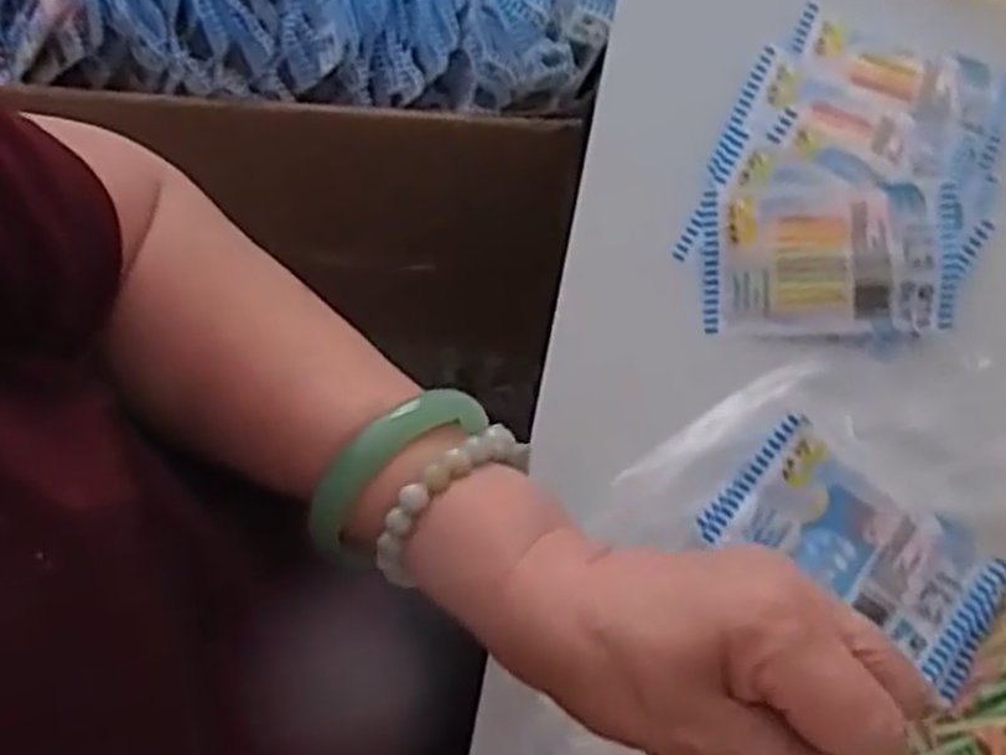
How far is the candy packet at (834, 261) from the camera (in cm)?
40.6
